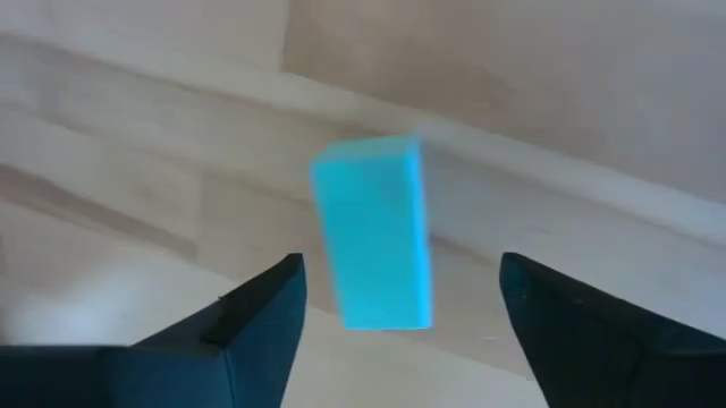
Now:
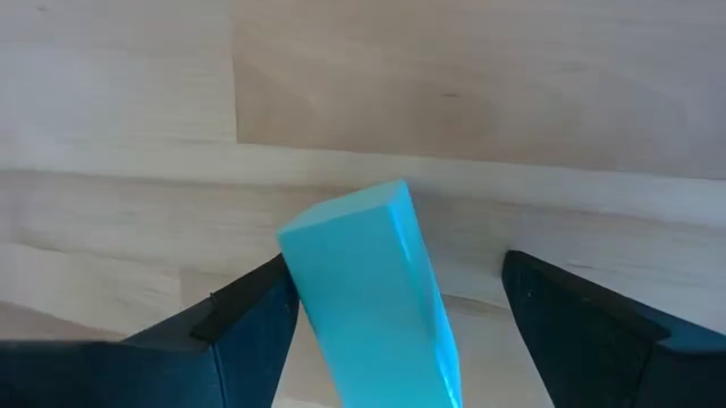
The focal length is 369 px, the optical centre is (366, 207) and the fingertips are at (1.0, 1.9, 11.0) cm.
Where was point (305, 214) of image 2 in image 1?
[334, 150]
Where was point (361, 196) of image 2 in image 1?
[382, 142]
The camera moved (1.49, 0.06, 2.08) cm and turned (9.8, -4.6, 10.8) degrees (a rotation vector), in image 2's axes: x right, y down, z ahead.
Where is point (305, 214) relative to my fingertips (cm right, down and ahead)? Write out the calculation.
Match in image 1: (334, 150)
Lens distortion: small
With the camera's turn undone = (334, 150) rotated by (-9.8, 4.6, -10.8) degrees = (360, 217)
Parallax in x = 360 - 305 = 55 px
Pixels from centre = 360 - 366 = -6 px
Depth = (focal length × move right - pixels from centre × move ahead) / parallax = (369 × 1.49 - (-6) × 2.08) / 55 = (549.81 - (-12.48)) / 55 = 562.29 / 55 = 10.2 cm
Right of the camera = (x - centre x) × depth / focal length = (305 - 366) × 10.2 / 369 = -1.7 cm
Down from the camera = (y - centre y) × depth / focal length = (214 - 207) × 10.2 / 369 = 0.2 cm
Offset = (right, down, depth) - fingertips = (-1.7, 0.2, 10.2) - (1.0, 1.9, 11.0) = (-2.7, -1.7, -0.8) cm
If I closed now, would that point be between the fingertips? no
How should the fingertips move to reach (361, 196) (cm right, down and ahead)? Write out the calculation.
Match in image 1: (382, 142)
Lens distortion: small
With the camera's turn undone = (382, 142) rotated by (-9.8, 4.6, -10.8) degrees = (405, 201)
Parallax in x = 405 - 361 = 44 px
Pixels from centre = 405 - 366 = 39 px
Depth = (focal length × move right - pixels from centre × move ahead) / parallax = (369 × 1.49 - 39 × 2.08) / 44 = (549.81 - 81.12) / 44 = 468.69 / 44 = 10.7 cm
Right of the camera = (x - centre x) × depth / focal length = (361 - 366) × 10.7 / 369 = -0.1 cm
Down from the camera = (y - centre y) × depth / focal length = (196 - 207) × 10.7 / 369 = -0.3 cm
Offset = (right, down, depth) - fingertips = (-0.1, -0.3, 10.7) - (1.0, 1.9, 11.0) = (-1.1, -2.2, -0.3) cm
If I closed now, would that point be between the fingertips? no
